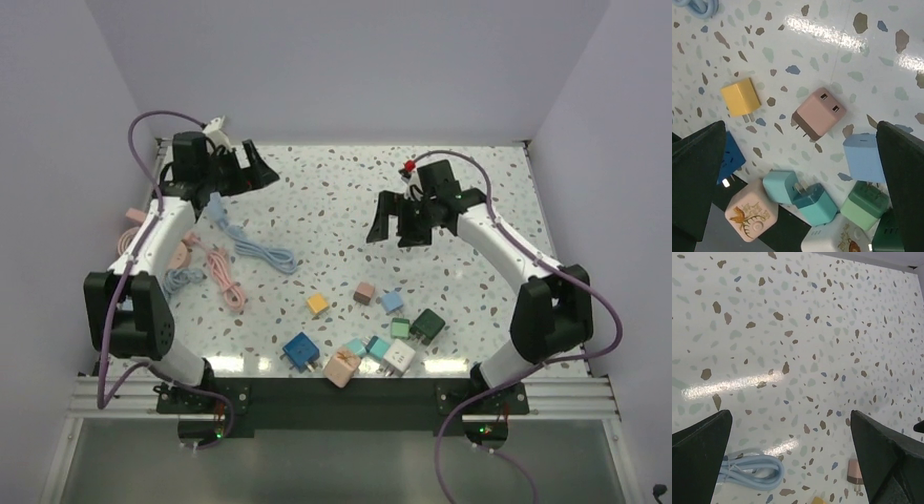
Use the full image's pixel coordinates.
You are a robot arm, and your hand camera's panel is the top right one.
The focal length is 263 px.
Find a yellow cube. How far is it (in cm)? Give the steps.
Position in the image: (741, 97)
Edges: (734, 82), (747, 115)
Size in pixels = sqrt((747 - 734)**2 + (115 - 82)**2) = 35 px
Actual size ~ 4.4 cm
Depth = focal length * actual size / size in pixels = 263 * 4.4 / 35 = 33.1 cm
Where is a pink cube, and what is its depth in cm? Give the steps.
Position in the image: (817, 113)
Edges: (803, 128), (834, 98)
Size in pixels = sqrt((834 - 803)**2 + (128 - 98)**2) = 43 px
Actual size ~ 4.8 cm
Depth = focal length * actual size / size in pixels = 263 * 4.8 / 43 = 29.4 cm
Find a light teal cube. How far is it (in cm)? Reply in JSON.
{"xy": [780, 187], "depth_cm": 35.7}
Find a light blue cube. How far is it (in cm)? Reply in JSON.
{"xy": [864, 157], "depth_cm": 26.5}
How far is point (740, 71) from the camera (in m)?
0.35
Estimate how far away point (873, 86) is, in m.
0.26
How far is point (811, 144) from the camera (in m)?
0.33
